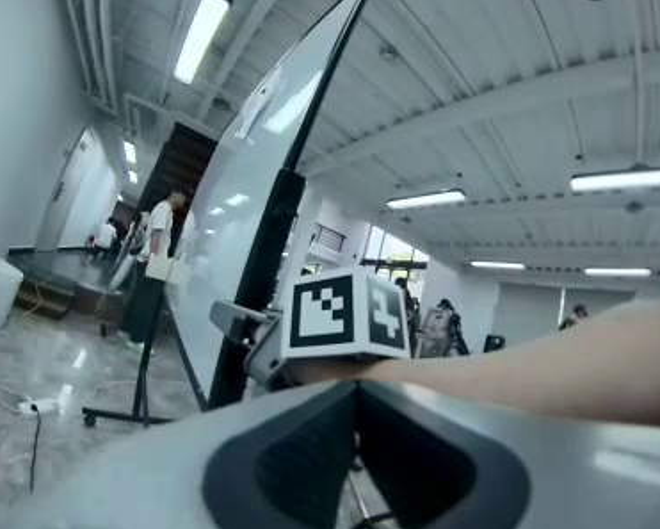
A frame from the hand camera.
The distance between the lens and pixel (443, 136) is 232 centimeters.
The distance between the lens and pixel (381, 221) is 420 centimeters.
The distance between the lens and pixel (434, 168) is 292 centimeters.
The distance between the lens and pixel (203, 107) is 263 centimeters.
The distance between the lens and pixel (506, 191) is 286 centimeters.
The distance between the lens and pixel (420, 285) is 472 centimeters.
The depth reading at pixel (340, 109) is 240 centimeters.
